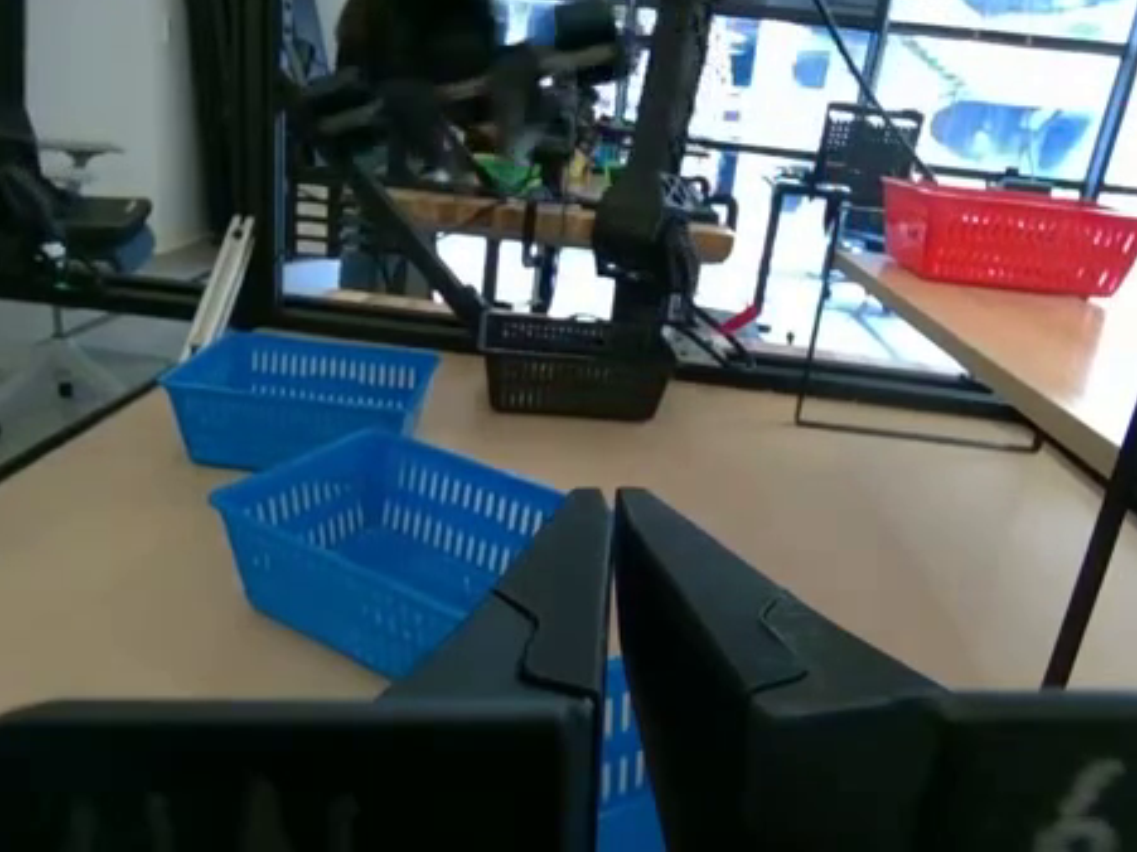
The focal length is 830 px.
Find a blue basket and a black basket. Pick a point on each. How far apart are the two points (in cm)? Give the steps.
Blue basket: at (321, 376), depth ≈ 57.8 cm
Black basket: at (573, 369), depth ≈ 62.8 cm
Gap across the image ≈ 17.7 cm
Depth gap = 62.8 − 57.8 = 5.0 cm
Distance = √(gap across the image² + depth gap²) = √(17.7² + 5.0²) = 18.4 cm
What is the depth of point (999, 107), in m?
3.04
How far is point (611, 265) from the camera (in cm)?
74.2
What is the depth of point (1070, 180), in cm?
310.3
